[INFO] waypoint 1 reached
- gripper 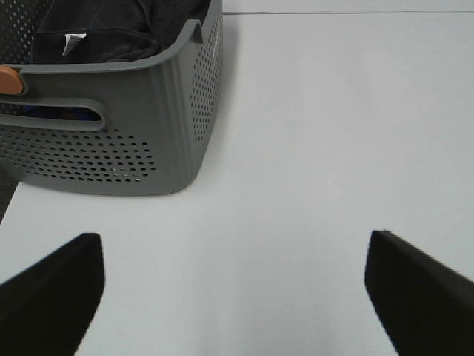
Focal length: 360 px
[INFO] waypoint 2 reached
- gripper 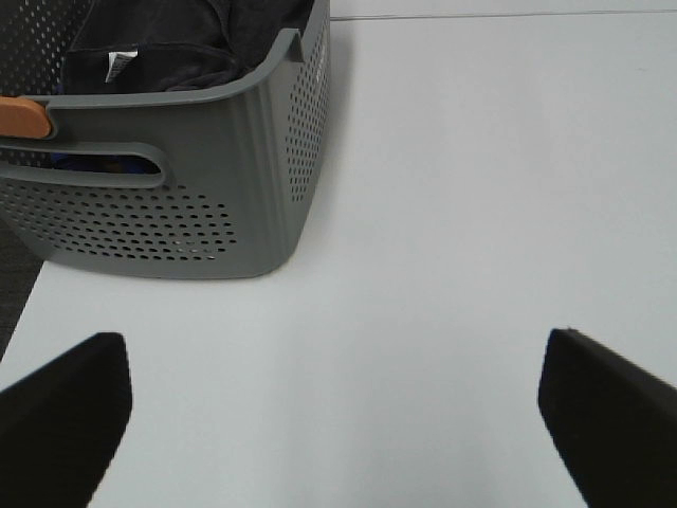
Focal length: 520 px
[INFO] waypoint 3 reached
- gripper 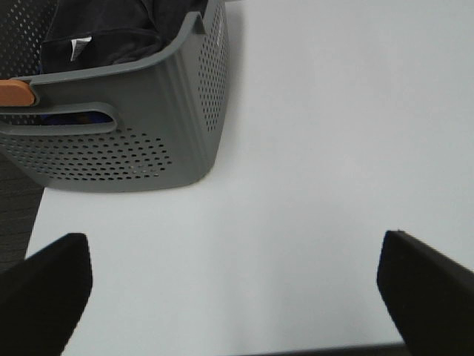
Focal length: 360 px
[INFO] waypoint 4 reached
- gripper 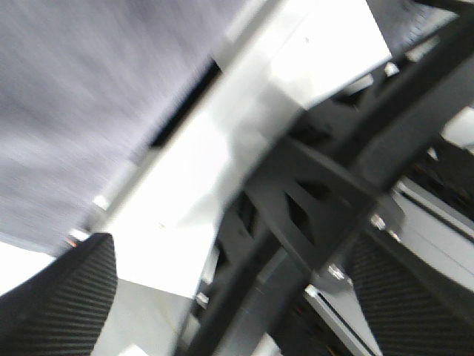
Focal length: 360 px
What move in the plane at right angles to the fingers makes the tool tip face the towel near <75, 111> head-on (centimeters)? left by 7.5; up by 3.3
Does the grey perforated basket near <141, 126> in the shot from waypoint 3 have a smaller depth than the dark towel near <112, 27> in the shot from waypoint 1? yes
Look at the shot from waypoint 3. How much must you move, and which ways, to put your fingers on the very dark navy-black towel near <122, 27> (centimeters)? left by 14.2; up by 6.6; forward by 41.4
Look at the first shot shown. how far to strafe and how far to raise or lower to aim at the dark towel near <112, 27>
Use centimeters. left by 15.6; up by 6.6
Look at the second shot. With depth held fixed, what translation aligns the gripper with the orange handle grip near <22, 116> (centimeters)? left by 16.2; up by 3.0
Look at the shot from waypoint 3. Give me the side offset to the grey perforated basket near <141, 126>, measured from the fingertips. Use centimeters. left by 8.3
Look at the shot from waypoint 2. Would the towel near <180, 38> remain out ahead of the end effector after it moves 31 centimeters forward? yes
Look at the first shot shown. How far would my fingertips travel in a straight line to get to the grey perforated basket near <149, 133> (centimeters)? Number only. 23.6
